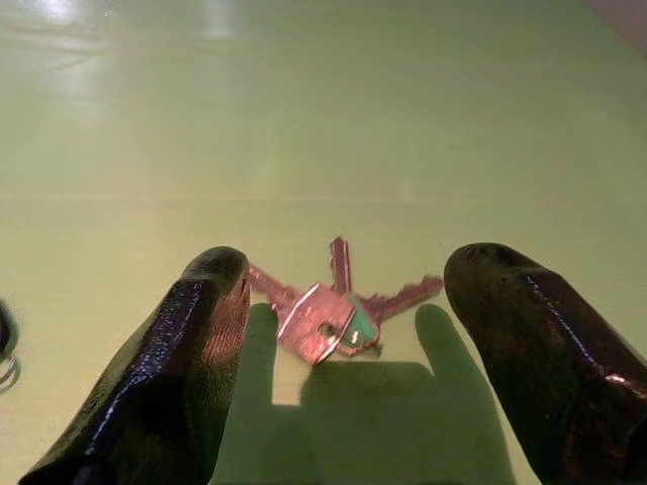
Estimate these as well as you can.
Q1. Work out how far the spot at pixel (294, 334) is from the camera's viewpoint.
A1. 13.1 cm

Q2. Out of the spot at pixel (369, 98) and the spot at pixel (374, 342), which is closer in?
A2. the spot at pixel (374, 342)

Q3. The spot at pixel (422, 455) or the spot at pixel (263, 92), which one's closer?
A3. the spot at pixel (422, 455)

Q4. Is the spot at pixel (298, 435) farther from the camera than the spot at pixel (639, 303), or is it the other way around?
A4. the spot at pixel (639, 303)

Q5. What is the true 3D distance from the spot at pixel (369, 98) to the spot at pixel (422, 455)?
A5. 18.1 cm

